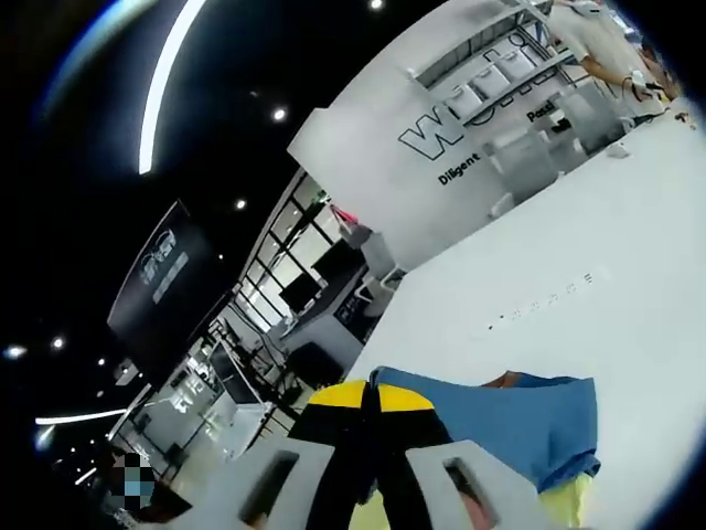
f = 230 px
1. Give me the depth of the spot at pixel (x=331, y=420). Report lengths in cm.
7.2
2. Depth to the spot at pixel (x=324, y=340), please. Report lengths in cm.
244.1
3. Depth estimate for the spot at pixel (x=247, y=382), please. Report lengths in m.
0.544
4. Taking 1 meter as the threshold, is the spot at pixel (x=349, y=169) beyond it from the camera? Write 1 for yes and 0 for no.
1
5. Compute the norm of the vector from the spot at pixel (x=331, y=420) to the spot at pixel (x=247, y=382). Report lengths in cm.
62.3
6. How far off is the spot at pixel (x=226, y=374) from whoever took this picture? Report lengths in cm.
63.4
